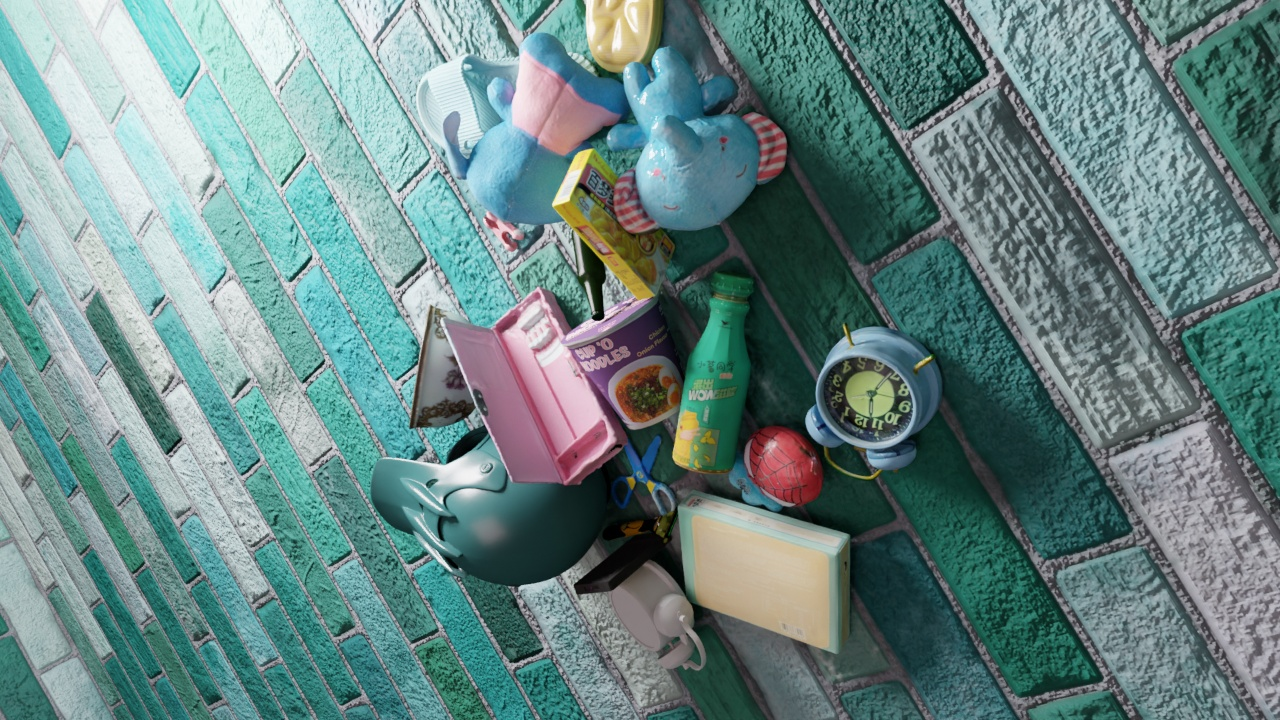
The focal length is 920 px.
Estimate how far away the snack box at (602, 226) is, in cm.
94.7
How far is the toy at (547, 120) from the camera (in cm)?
96.7
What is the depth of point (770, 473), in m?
0.956
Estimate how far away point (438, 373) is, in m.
1.123
